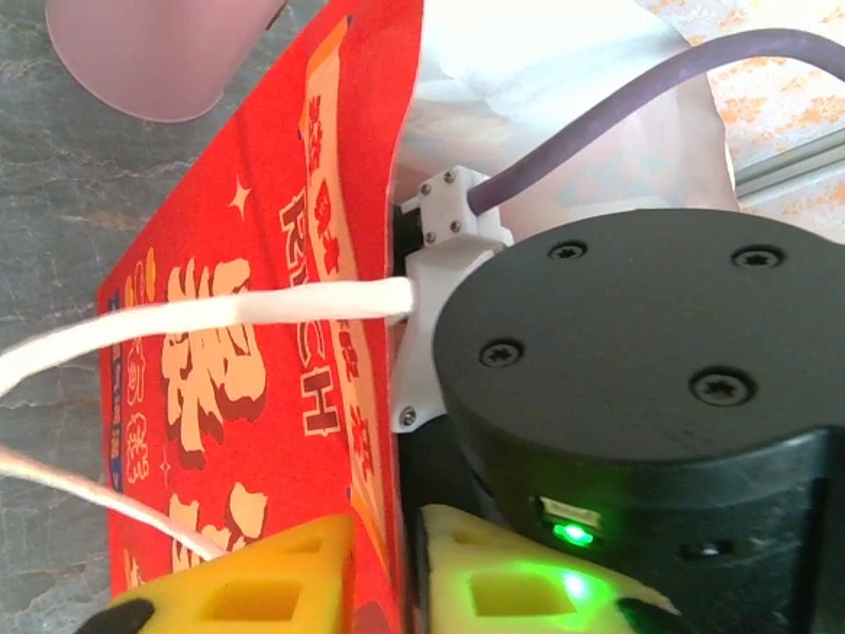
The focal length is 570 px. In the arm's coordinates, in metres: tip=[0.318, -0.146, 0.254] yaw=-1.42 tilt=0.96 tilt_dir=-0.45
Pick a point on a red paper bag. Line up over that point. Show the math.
Red paper bag: pixel (250, 433)
Spot straight below the gripper: (390, 537)
Offset right in the image ≈ 0.002 m
Offset up in the image ≈ 0.023 m
Image right, in the arm's axes = (cos(yaw), sin(yaw)) = (cos(-1.42), sin(-1.42)) = (0.150, -0.989)
Image up, in the arm's axes = (-sin(yaw), cos(yaw)) = (0.989, 0.150)
Move = offset right × image right + offset up × image up = 0.002 × (0.150, -0.989) + 0.023 × (0.989, 0.150) = (0.023, 0.001) m
New position = tip + move = (0.318, -0.146) + (0.023, 0.001) = (0.341, -0.145) m
Distance to move = √(0.023² + 0.001²) = 0.023 m
Lined up already (within 0.02 m)? 0.023 ≥ 0.02, so no
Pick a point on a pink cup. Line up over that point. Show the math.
Pink cup: pixel (155, 45)
Spot straight below the gripper: (390, 537)
Offset right in the image ≈ -0.010 m
Offset up in the image ≈ 0.226 m
Image right, in the arm's axes = (cos(yaw), sin(yaw)) = (cos(-1.42), sin(-1.42)) = (0.150, -0.989)
Image up, in the arm's axes = (-sin(yaw), cos(yaw)) = (0.989, 0.150)
Move = offset right × image right + offset up × image up = -0.010 × (0.150, -0.989) + 0.226 × (0.989, 0.150) = (0.222, 0.044) m
New position = tip + move = (0.318, -0.146) + (0.222, 0.044) = (0.540, -0.102) m
Distance to move = √(0.222² + 0.044²) = 0.226 m
Lined up already (within 0.02 m)? 0.226 ≥ 0.02, so no
